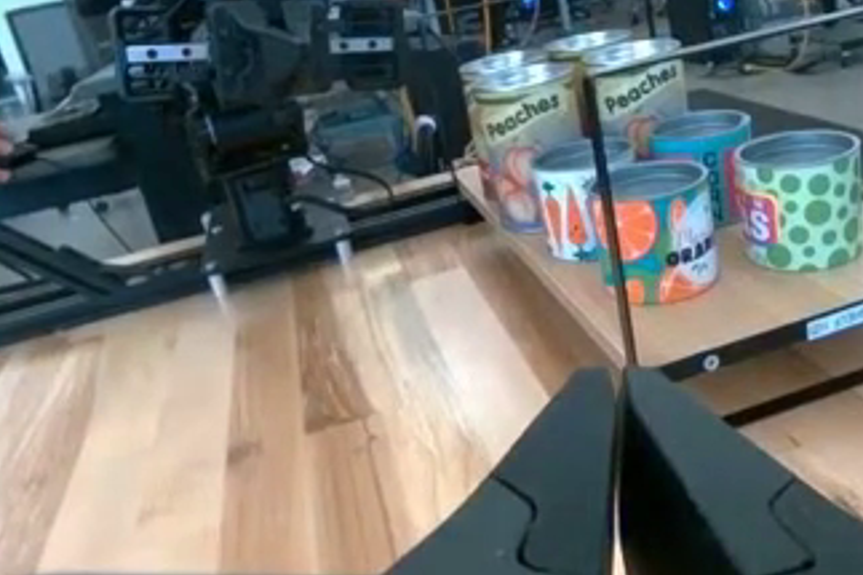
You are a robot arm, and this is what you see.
the can at [802, 188], width
Use millimetres. Reply in plain English.
Answer: From the image, the width of the can at [802, 188] is estimated at 61 mm.
